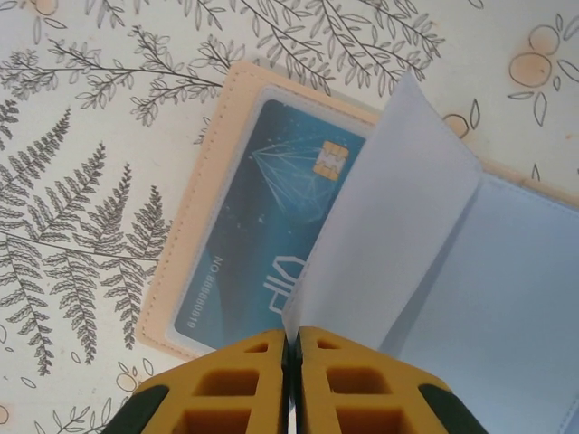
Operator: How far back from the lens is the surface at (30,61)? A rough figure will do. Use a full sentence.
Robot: The z-distance from the camera to the surface at (30,61) is 132 mm.
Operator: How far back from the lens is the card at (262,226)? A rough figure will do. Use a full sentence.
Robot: The z-distance from the camera to the card at (262,226) is 119 mm.
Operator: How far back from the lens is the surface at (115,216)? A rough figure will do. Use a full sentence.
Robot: The z-distance from the camera to the surface at (115,216) is 132 mm.
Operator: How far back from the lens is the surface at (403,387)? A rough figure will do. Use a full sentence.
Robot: The z-distance from the camera to the surface at (403,387) is 62 mm.
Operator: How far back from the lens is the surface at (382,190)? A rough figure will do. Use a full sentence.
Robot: The z-distance from the camera to the surface at (382,190) is 115 mm.
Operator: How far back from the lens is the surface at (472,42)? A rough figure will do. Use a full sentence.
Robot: The z-distance from the camera to the surface at (472,42) is 116 mm.
